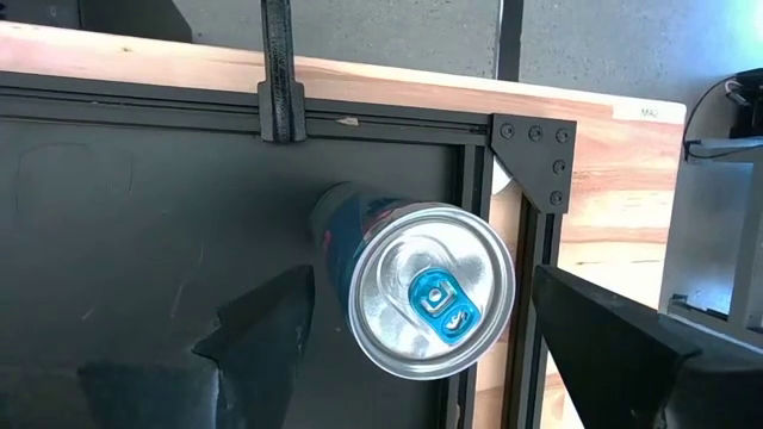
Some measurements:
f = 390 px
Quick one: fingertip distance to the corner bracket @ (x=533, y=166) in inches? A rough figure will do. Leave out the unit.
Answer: 6
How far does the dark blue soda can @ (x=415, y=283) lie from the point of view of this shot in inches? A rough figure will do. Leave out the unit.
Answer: 4
